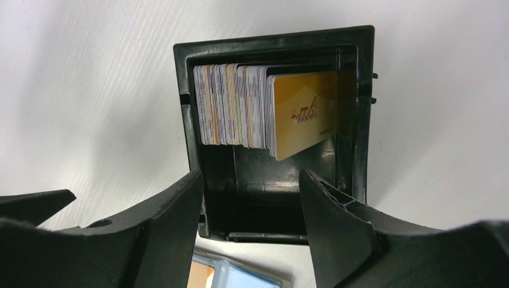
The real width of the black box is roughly 120 millimetres.
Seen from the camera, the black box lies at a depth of 263 millimetres.
